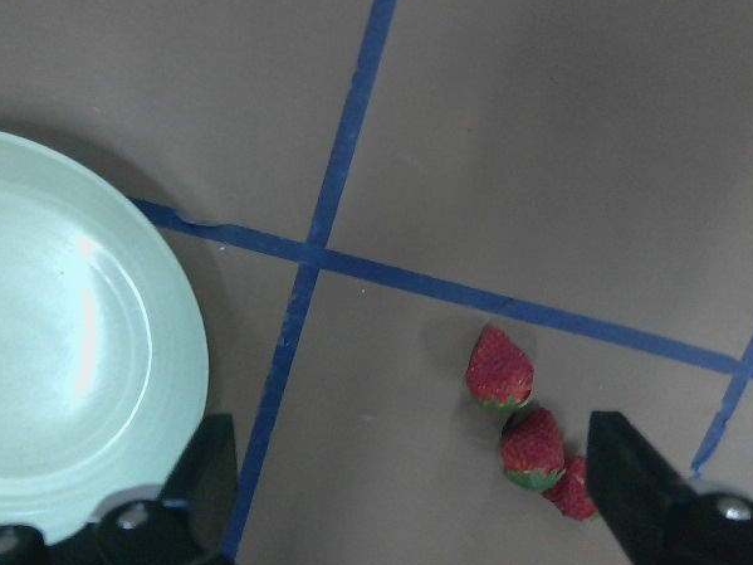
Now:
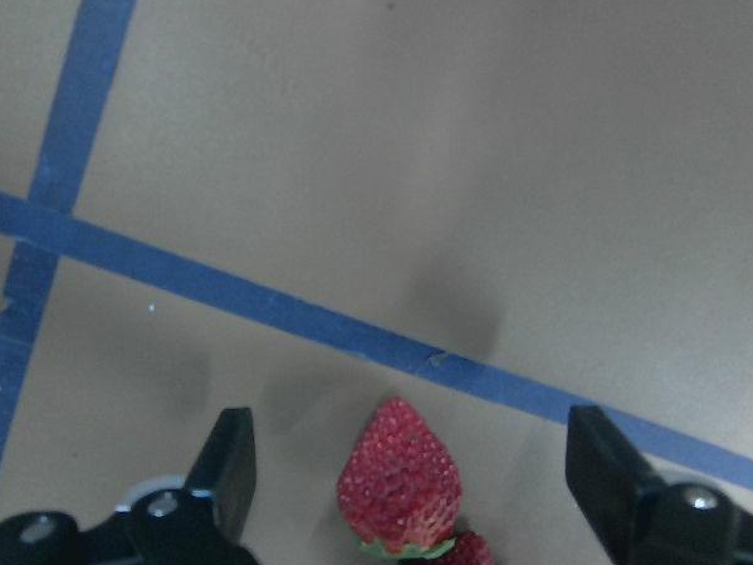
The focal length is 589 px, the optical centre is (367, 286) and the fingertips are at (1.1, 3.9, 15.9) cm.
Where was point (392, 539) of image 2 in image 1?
[501, 393]
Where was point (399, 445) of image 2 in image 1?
[497, 347]
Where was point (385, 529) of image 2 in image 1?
[496, 388]
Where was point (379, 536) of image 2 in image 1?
[493, 393]
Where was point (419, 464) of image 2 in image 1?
[509, 355]
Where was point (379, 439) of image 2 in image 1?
[486, 346]
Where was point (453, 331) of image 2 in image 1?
[517, 288]
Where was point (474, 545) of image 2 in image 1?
[544, 413]
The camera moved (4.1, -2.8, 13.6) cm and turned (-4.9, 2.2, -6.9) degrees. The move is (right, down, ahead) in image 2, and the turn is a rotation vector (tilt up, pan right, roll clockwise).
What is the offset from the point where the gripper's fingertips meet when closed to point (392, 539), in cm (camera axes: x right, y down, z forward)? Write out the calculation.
In image 1: (501, 393)
Lens distortion: small
Without the rotation = (501, 393) rotated by (4.9, -2.2, 6.9) degrees = (465, 355)
Shift in y = 355 − 539 = -184 px
Pixels from centre = 355 − 286 = 69 px
Depth = (focal length × move down − pixels from centre × move ahead) / shift = (589 × (-2.8) − 69 × 13.6) / (-184) = (-1649.2 − 938.4) / (-184) = -2587.6 / (-184) = 14.1 cm
Right of the camera = (x − centre x) × depth / focal length = (392 − 367) × 14.1 / 589 = 0.6 cm
Down from the camera = (y − centre y) × depth / focal length = (539 − 286) × 14.1 / 589 = 6.1 cm
From the fingertips = (right, down, depth) − fingertips = (0.6, 6.1, 14.1) − (1.1, 3.9, 15.9) = (-0.5, 2.2, -1.8) cm
Is that point where the fingertips would close? maybe
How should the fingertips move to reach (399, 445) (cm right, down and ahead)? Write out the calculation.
In image 1: (497, 347)
Lens distortion: small
Without the rotation = (497, 347) rotated by (4.9, -2.2, 6.9) degrees = (468, 310)
Shift in y = 310 − 445 = -135 px
Pixels from centre = 310 − 286 = 24 px
Depth = (focal length × move down − pixels from centre × move ahead) / shift = (589 × (-2.8) − 24 × 13.6) / (-135) = (-1649.2 − 326.4) / (-135) = -1975.6 / (-135) = 14.6 cm
Right of the camera = (x − centre x) × depth / focal length = (399 − 367) × 14.6 / 589 = 0.8 cm
Down from the camera = (y − centre y) × depth / focal length = (445 − 286) × 14.6 / 589 = 3.9 cm
From the fingertips = (right, down, depth) − fingertips = (0.8, 3.9, 14.6) − (1.1, 3.9, 15.9) = (-0.3, 0.0, -1.3) cm
Is that point where the fingertips would close? yes
